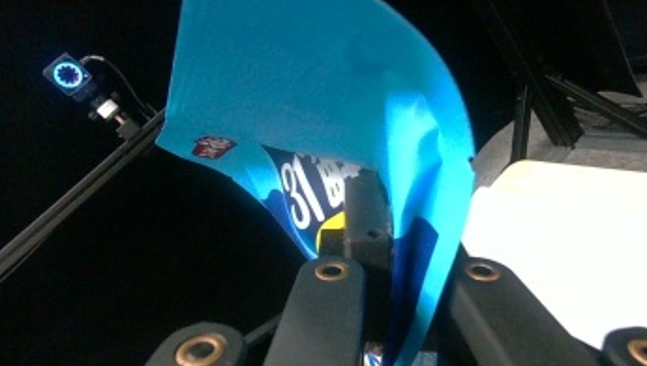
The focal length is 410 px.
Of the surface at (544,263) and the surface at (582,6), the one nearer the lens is the surface at (544,263).
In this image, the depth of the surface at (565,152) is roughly 56.2 inches.
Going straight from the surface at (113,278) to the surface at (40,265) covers 6.4 inches.
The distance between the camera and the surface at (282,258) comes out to 48.5 inches.
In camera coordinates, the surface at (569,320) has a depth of 13.8 inches.
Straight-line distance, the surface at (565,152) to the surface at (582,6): 20.3 inches.
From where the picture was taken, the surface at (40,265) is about 39.5 inches away.
